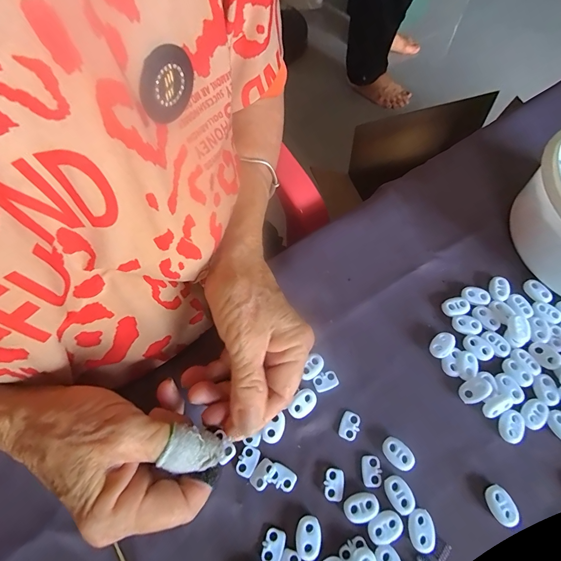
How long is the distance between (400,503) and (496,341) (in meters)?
0.140

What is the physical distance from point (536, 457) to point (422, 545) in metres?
0.102

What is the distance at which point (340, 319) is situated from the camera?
0.915 ft

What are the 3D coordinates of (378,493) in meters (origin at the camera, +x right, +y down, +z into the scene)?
(0.065, 0.142, 0.223)

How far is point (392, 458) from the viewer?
22.9 centimetres

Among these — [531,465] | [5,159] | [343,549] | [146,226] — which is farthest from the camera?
[531,465]

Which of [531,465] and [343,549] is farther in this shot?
[531,465]

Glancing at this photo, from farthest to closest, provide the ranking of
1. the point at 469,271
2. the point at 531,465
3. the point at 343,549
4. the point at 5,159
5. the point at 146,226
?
the point at 469,271 > the point at 531,465 > the point at 343,549 > the point at 146,226 > the point at 5,159

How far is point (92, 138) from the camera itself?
0.148 m

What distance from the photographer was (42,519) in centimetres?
22.1

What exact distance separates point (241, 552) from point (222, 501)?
1.19 inches

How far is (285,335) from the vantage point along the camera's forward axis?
0.218m

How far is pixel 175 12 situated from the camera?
160mm

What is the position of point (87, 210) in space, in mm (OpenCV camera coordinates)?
(-96, -35, 167)

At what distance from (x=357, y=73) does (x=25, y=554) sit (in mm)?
1307

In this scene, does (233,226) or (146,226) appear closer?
(146,226)

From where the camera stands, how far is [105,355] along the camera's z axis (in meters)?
0.228

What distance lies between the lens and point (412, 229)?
0.316 meters

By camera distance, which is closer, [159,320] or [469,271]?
[159,320]

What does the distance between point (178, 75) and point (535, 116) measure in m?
0.415

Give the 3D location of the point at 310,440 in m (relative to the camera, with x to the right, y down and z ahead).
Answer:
(0.022, 0.114, 0.239)

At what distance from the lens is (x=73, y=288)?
7.86 inches

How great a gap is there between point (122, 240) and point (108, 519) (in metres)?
0.140
